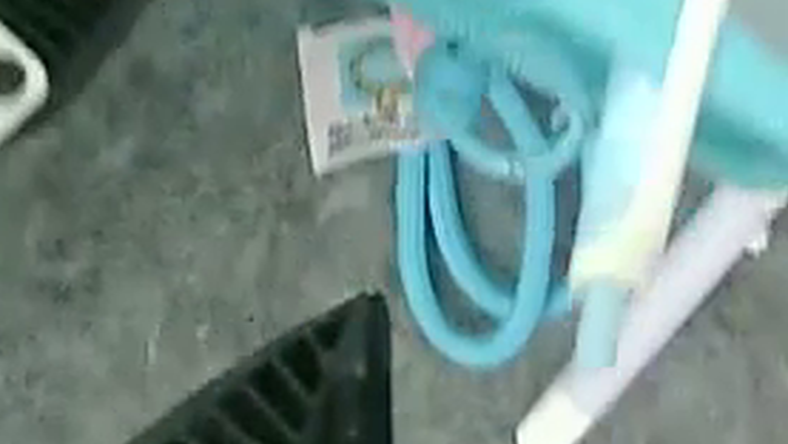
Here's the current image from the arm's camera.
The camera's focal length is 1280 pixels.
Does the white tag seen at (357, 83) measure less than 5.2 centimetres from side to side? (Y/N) Y
